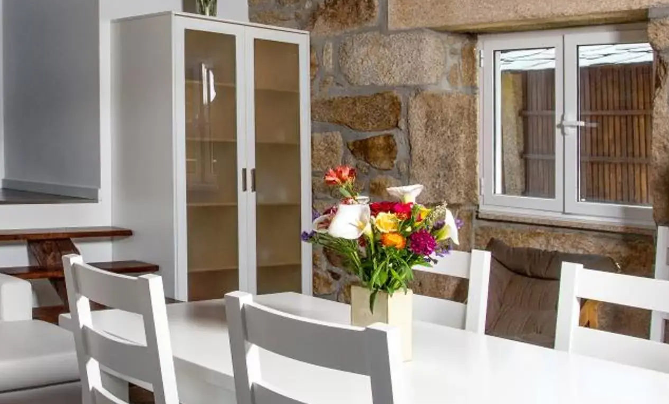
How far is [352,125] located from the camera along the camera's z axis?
5.45 meters

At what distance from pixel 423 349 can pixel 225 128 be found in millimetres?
3062

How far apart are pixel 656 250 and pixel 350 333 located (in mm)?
2757

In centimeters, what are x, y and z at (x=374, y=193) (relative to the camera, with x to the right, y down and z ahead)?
(19, -4, 537)

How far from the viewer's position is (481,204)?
203 inches

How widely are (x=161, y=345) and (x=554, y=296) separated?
2229 millimetres

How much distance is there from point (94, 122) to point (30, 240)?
0.81 metres

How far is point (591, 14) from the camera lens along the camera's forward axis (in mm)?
4452

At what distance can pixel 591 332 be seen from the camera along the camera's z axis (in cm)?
260

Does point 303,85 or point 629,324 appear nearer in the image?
point 629,324

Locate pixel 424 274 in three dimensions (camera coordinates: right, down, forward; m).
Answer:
(0.43, 0.36, 5.11)

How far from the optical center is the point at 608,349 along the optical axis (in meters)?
2.56

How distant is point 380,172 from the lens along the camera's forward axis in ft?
17.4

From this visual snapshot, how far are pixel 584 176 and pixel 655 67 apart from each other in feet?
2.35

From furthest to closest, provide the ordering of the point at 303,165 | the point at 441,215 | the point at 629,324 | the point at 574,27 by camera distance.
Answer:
the point at 303,165 → the point at 574,27 → the point at 629,324 → the point at 441,215

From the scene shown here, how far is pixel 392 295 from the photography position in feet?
7.40

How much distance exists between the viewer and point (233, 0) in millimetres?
5845

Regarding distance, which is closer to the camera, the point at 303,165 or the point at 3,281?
the point at 3,281

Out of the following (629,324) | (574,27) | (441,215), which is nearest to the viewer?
(441,215)

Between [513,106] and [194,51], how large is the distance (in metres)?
1.58

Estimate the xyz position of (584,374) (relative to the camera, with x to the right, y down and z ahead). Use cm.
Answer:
(50, 35, 218)

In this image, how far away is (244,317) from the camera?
179 centimetres

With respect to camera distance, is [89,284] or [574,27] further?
[574,27]
